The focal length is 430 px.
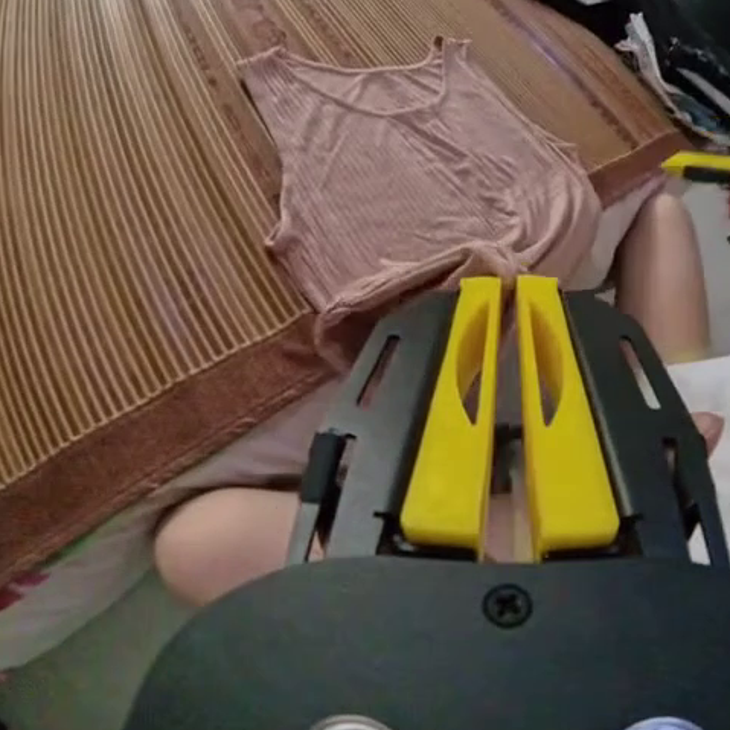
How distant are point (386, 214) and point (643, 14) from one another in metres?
1.025

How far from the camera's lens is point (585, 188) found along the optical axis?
64.4 centimetres

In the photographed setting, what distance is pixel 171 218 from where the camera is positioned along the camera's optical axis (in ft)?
1.651

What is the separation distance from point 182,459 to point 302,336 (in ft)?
0.621

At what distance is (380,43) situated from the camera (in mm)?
648

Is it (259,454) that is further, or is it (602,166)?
(602,166)

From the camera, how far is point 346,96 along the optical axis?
59.6cm

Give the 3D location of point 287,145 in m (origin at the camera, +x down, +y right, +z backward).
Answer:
(-0.295, -0.124, -0.557)

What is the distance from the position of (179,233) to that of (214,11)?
0.447 metres

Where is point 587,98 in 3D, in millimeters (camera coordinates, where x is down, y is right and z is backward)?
(-596, 469, -739)

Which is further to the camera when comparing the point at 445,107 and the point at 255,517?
the point at 445,107

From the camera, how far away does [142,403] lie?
0.445m

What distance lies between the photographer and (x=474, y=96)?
65.3 centimetres

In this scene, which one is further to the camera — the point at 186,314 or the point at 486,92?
the point at 486,92

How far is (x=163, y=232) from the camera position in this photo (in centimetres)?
49.7

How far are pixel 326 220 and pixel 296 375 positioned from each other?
20.1cm

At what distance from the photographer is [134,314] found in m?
0.468

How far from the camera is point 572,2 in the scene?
804 mm

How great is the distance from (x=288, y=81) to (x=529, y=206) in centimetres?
43.6

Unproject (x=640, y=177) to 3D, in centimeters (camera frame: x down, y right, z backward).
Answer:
(-38.7, 56.2, -70.3)

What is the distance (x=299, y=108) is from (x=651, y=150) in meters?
0.775
